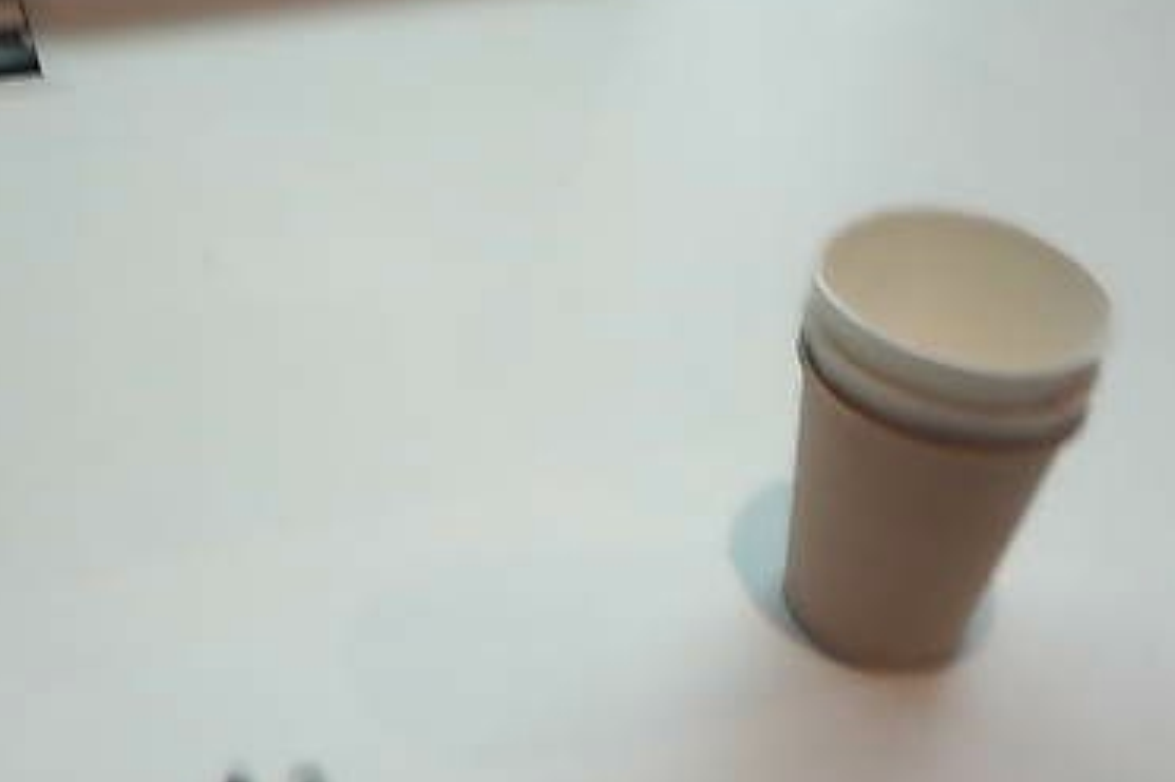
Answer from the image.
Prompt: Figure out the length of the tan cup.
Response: 5.1 in

